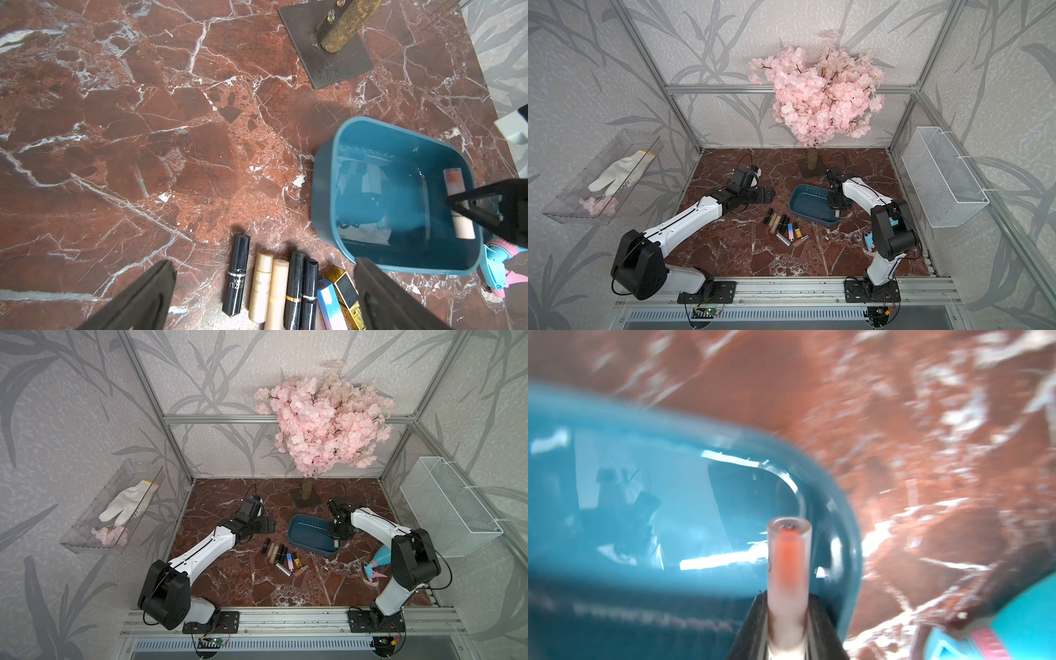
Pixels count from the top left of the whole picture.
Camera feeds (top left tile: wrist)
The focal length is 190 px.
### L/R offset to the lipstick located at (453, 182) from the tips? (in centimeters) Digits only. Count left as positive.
-27.7

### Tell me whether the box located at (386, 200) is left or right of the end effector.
right

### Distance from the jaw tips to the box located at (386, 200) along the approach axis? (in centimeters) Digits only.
17.9

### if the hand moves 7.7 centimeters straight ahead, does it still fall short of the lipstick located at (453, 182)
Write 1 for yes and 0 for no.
1

